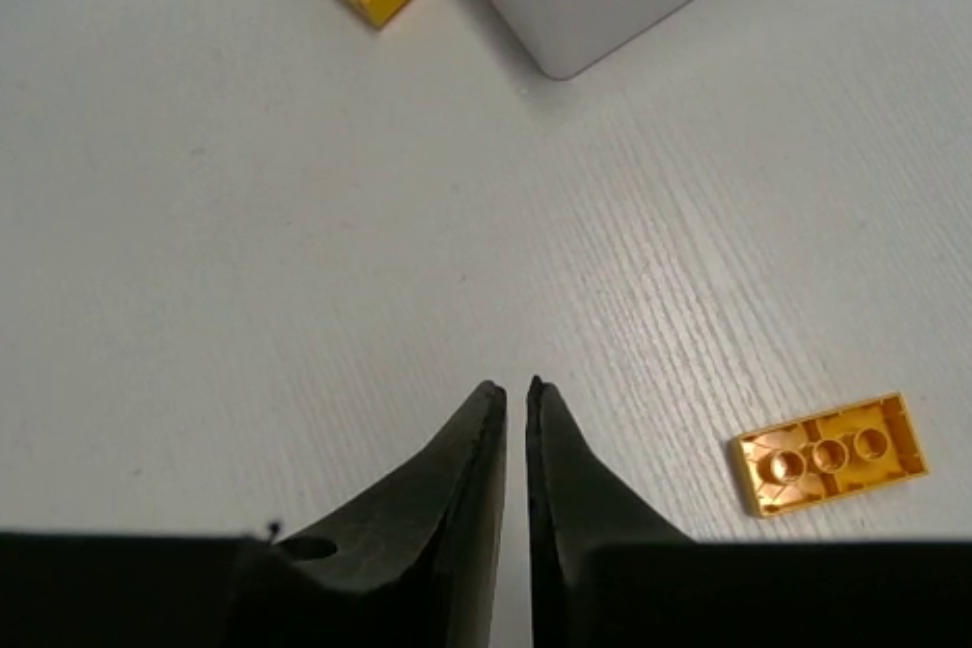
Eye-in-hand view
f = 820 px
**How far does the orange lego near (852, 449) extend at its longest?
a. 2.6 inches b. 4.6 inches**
a

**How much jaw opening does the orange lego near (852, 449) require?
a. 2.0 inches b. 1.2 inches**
b

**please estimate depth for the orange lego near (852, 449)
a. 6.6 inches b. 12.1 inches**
b

